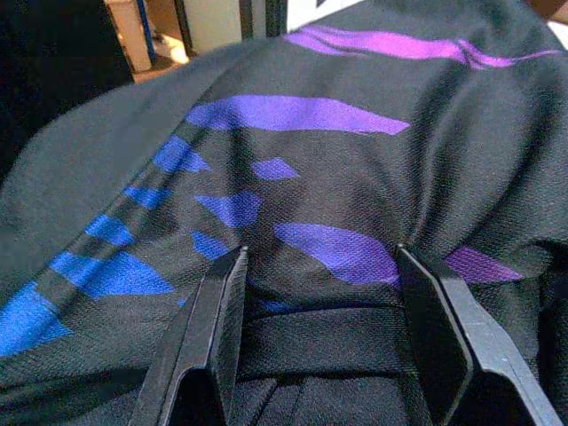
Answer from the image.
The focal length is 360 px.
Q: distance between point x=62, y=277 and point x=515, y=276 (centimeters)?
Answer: About 13.0 cm, straight-line.
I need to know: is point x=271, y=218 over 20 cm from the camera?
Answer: no
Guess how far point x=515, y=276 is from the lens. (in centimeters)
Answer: Point x=515, y=276 sits about 10.1 cm away.
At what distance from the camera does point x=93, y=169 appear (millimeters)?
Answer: Point x=93, y=169 sits about 134 mm away.
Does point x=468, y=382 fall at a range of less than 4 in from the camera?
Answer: yes
